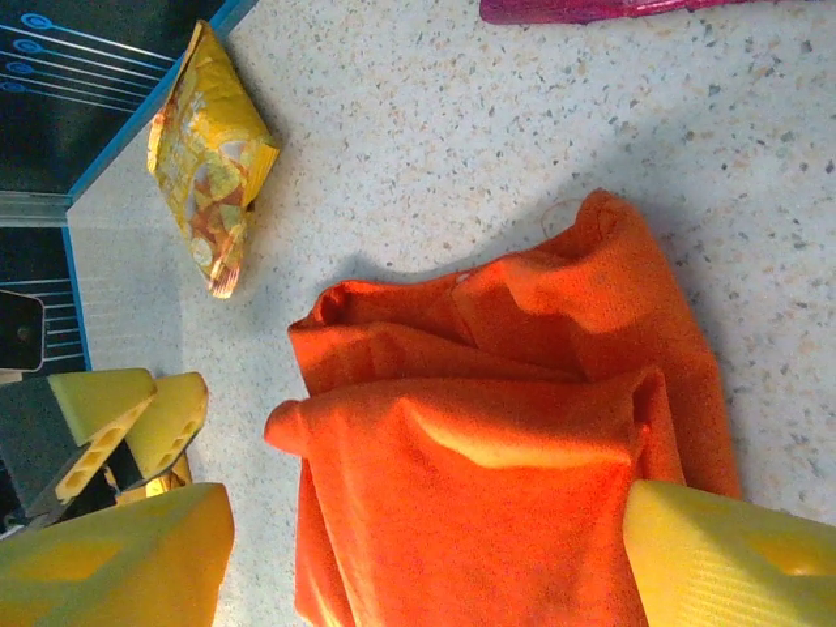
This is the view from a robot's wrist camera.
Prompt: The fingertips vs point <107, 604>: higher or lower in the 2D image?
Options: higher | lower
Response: higher

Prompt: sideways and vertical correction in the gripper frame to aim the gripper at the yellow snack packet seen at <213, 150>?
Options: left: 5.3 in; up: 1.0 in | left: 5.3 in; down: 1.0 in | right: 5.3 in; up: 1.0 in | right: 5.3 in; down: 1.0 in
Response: left: 5.3 in; up: 1.0 in

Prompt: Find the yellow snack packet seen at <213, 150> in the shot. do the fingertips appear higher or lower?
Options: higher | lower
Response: lower

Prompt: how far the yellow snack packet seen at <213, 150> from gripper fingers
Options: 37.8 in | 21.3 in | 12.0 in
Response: 12.0 in

